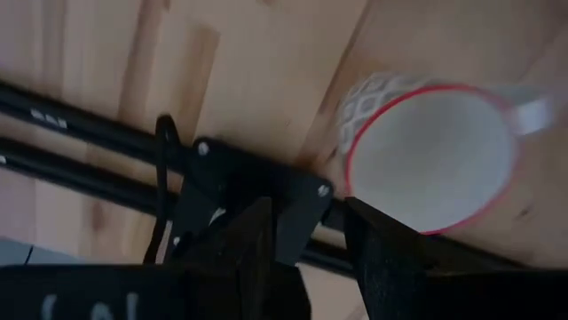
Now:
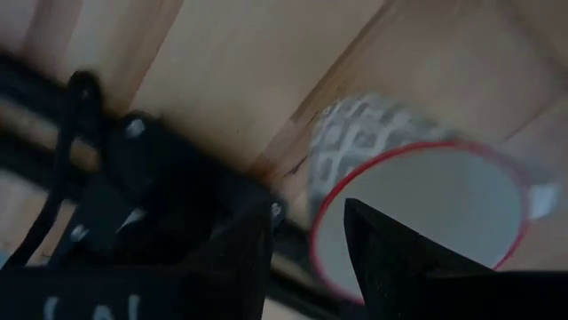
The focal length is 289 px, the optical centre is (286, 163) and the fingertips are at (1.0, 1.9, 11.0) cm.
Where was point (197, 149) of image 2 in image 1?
[251, 155]
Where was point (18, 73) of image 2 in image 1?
[121, 131]
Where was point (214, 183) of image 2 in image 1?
[270, 178]
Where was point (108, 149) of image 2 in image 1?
[190, 173]
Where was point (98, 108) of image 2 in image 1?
[177, 142]
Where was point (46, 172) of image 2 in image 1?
[153, 201]
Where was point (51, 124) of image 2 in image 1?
[151, 165]
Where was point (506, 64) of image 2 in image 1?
[493, 20]
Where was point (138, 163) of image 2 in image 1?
[211, 176]
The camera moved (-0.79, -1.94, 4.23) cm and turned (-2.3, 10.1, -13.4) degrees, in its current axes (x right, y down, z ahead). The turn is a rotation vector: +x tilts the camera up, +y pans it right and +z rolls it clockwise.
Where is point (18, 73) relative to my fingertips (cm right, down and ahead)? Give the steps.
Same point in image 1: (121, 131)
Lens distortion: small
Corrected for the turn = (121, 131) rotated by (2.3, -10.1, 13.4) degrees = (59, 65)
Shift in x = 59 - 18 = 41 px
Pixels from centre = 59 - 286 = -227 px
Depth = (focal length * move right - pixels from centre * move ahead) / shift = (289 * (-0.79) - (-227) * 4.23) / 41 = (-228.31 - (-960.21)) / 41 = 731.9 / 41 = 17.9 cm
Right of the camera ≈ -16.9 cm
Down from the camera ≈ -5.7 cm
From the fingertips = (right, down, depth) - fingertips = (-16.9, -5.7, 17.9) - (1.0, 1.9, 11.0) = (-17.9, -7.6, 6.9) cm
Is that point where the fingertips would close? no
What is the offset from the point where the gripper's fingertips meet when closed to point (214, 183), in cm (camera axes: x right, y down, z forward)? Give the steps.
Same point in image 1: (270, 178)
Lens distortion: small
Corrected for the turn = (270, 178) rotated by (2.3, -10.1, 13.4) degrees = (217, 156)
Shift in y = 156 - 183 = -27 px
Pixels from centre = 156 - 163 = -7 px
Depth = (focal length * move down - pixels from centre * move ahead) / shift = (289 * (-1.94) - (-7) * 4.23) / (-27) = (-560.66 - (-29.61)) / (-27) = -531.05 / (-27) = 19.7 cm
Right of the camera = (x - centre x) * depth / focal length = (214 - 286) * 19.7 / 289 = -4.9 cm
Down from the camera = (y - centre y) * depth / focal length = (183 - 163) * 19.7 / 289 = 1.4 cm
From the fingertips = (right, down, depth) - fingertips = (-4.9, 1.4, 19.7) - (1.0, 1.9, 11.0) = (-5.9, -0.5, 8.7) cm
Is that point where the fingertips would close? no
